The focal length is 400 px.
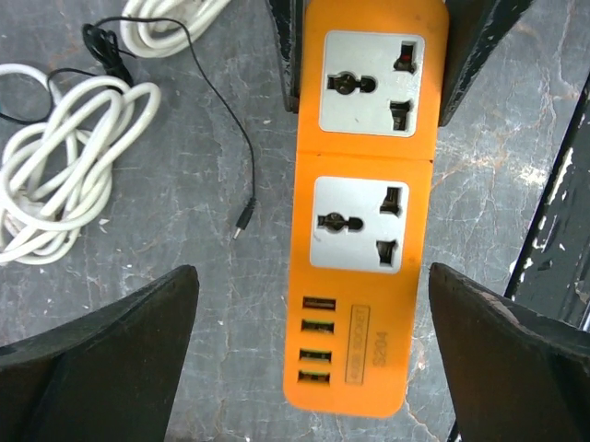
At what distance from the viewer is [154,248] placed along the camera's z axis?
33.5 centimetres

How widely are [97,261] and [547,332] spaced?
34.0 centimetres

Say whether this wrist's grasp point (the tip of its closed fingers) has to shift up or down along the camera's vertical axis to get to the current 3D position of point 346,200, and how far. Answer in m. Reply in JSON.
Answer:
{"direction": "up", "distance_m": 0.026}

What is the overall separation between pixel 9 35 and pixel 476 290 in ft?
1.294

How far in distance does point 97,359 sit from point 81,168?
0.795 feet

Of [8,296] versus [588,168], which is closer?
[588,168]

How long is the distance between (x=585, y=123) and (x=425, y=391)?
0.248 metres

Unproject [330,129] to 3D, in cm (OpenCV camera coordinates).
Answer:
(1.3, -3.2, 13.8)

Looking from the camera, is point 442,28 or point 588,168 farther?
point 588,168

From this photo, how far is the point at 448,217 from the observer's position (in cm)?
31.0

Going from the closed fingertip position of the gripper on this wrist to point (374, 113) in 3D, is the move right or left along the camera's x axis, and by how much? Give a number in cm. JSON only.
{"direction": "right", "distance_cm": 2.1}

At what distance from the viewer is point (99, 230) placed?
339mm

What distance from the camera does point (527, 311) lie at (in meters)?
0.092

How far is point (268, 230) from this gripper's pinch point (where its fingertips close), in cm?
17.8

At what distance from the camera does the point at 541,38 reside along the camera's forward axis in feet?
0.954

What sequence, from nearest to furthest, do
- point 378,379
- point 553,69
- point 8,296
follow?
point 378,379 < point 553,69 < point 8,296

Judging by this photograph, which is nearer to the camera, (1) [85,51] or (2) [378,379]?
(2) [378,379]

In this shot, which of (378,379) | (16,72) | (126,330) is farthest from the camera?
(16,72)

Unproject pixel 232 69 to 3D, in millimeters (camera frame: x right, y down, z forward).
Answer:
(-48, -119, 316)

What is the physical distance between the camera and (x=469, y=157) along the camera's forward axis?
304 millimetres

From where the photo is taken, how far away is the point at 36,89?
33.3 cm

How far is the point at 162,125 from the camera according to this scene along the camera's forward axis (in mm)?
326

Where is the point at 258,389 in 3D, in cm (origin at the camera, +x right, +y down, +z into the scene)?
(-3.0, 14.2, 33.8)

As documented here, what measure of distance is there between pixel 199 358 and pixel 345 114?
0.896 ft

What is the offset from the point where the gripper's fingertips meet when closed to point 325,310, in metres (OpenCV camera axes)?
(0.005, 0.015, 0.001)

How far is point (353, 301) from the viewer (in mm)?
147

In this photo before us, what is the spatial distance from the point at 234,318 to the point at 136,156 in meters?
0.155
